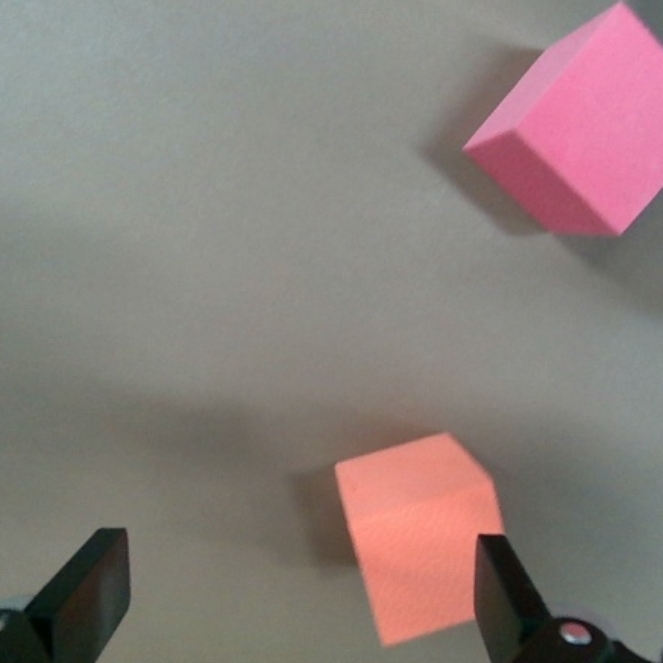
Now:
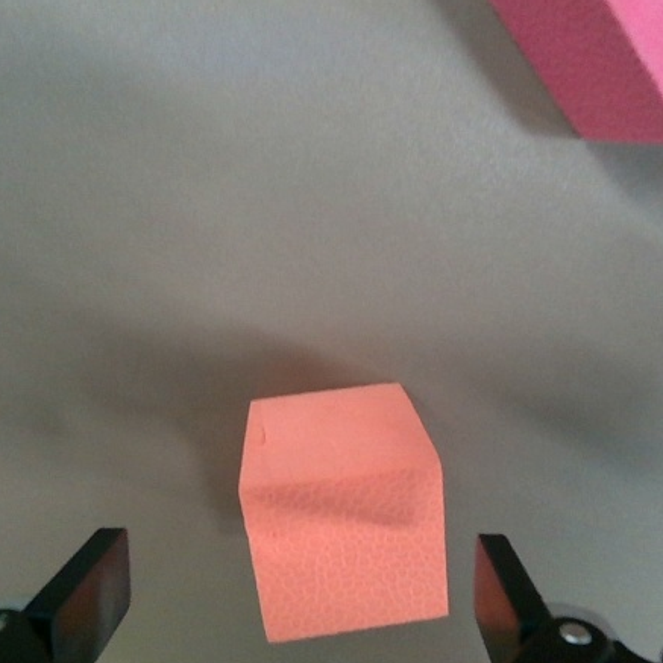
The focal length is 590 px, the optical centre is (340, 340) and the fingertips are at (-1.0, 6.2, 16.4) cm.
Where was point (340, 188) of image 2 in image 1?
[380, 294]
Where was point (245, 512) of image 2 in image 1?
[354, 540]
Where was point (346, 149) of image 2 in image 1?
[381, 266]
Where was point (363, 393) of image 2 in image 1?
[423, 443]
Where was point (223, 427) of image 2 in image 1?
[322, 486]
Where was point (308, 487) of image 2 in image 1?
[398, 514]
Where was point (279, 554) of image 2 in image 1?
[383, 570]
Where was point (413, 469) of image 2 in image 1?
[471, 492]
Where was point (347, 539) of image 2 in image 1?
[431, 552]
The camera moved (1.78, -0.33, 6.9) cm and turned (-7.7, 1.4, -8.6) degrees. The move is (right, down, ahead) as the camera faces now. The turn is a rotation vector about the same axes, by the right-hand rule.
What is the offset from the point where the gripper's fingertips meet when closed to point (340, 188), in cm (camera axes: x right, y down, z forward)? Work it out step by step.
Match in image 1: (380, 294)
Lens distortion: small
With the camera's turn undone = (380, 294) rotated by (7.7, -1.4, 8.6) degrees = (379, 219)
Parallax in x = 379 - 340 = 39 px
Pixels from centre = 379 - 340 = 39 px
Depth = (focal length · move right - pixels from centre · move ahead) / parallax = (590 · 1.78 - 39 · 6.9) / 39 = (1050.2 - 269.1) / 39 = 781.1 / 39 = 20.0 cm
Right of the camera = (x - centre x) · depth / focal length = (340 - 340) · 20.0 / 590 = 0.0 cm
Down from the camera = (y - centre y) · depth / focal length = (188 - 340) · 20.0 / 590 = -5.2 cm
Offset = (right, down, depth) - fingertips = (0.0, -5.2, 20.0) - (-1.0, 6.2, 16.4) = (1.0, -11.4, 3.6) cm
Between the fingers? no
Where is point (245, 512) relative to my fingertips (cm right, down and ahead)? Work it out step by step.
Match in image 1: (354, 540)
Lens distortion: small
With the camera's turn undone = (354, 540) rotated by (7.7, -1.4, 8.6) degrees = (316, 454)
Parallax in x = 316 - 245 = 71 px
Pixels from centre = 316 - 340 = -24 px
Depth = (focal length · move right - pixels from centre · move ahead) / parallax = (590 · 1.78 - (-24) · 6.9) / 71 = (1050.2 - (-165.6)) / 71 = 1215.8 / 71 = 17.1 cm
Right of the camera = (x - centre x) · depth / focal length = (245 - 340) · 17.1 / 590 = -2.8 cm
Down from the camera = (y - centre y) · depth / focal length = (512 - 340) · 17.1 / 590 = 5.0 cm
Offset = (right, down, depth) - fingertips = (-2.8, 5.0, 17.1) - (-1.0, 6.2, 16.4) = (-1.8, -1.2, 0.7) cm
Between the fingers? maybe
